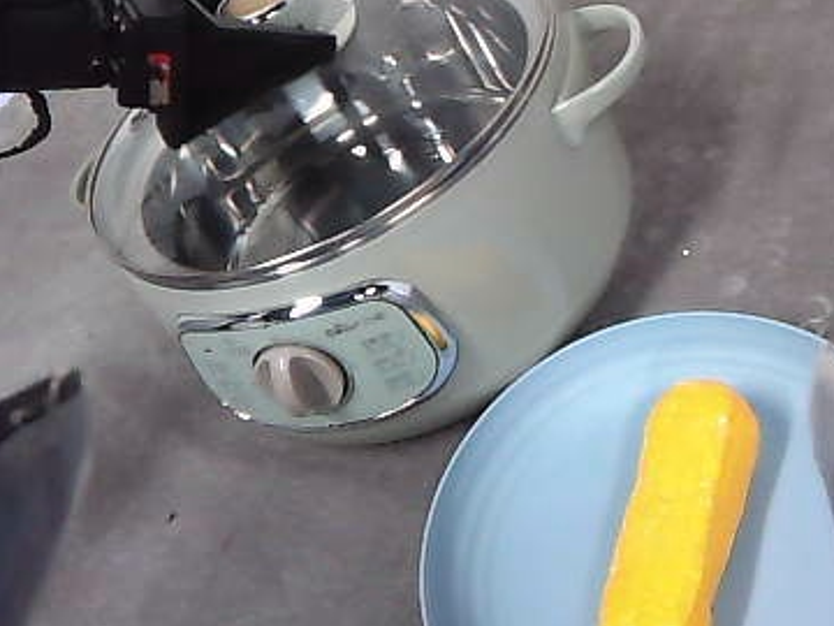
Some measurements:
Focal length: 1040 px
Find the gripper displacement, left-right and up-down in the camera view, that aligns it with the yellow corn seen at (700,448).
right 3.6 inches / down 6.2 inches

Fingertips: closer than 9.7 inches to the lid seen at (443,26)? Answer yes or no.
no

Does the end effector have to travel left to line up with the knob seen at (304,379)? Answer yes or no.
yes

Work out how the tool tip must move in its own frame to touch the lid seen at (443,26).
left 0.3 inches / down 1.8 inches / forward 17.3 inches

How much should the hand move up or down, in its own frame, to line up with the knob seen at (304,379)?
down 6.1 inches

